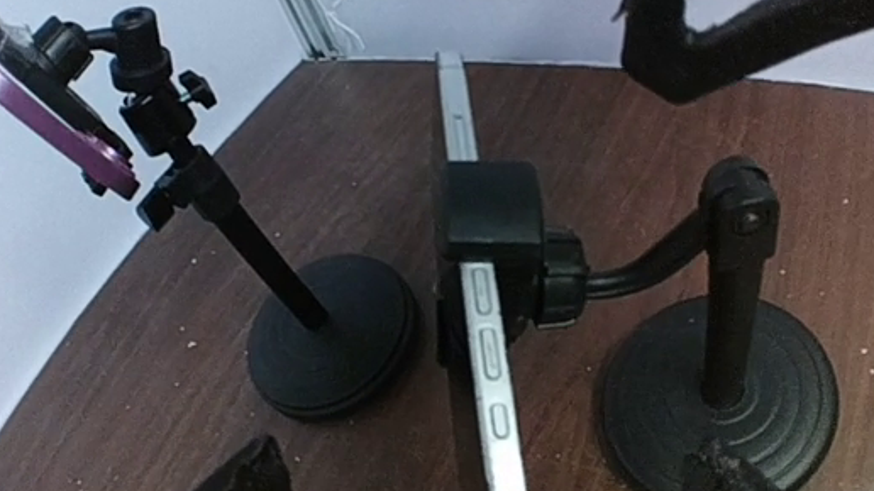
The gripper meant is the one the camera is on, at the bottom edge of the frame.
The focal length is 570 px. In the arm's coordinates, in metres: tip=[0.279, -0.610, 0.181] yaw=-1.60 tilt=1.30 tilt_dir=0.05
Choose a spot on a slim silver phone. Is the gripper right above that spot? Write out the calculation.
Slim silver phone: at (483, 393)
Spot straight below the gripper: (491, 478)
Offset right in the picture ≈ 0.000 m
Offset up in the picture ≈ 0.016 m
Picture right, in the arm's axes = (cos(yaw), sin(yaw)) = (cos(-1.60), sin(-1.60)) = (-0.029, -1.000)
Picture up, in the arm's axes = (-sin(yaw), cos(yaw)) = (1.000, -0.029)
Move = offset right × picture right + offset up × picture up = 0.000 × (-0.029, -1.000) + 0.016 × (1.000, -0.029) = (0.016, 0.000) m
New position = tip + move = (0.279, -0.610) + (0.016, 0.000) = (0.295, -0.610) m
Distance to move = √(0.016² + 0.000²) = 0.016 m
Lined up (within 0.02 m)? 0.016 < 0.02, so yes
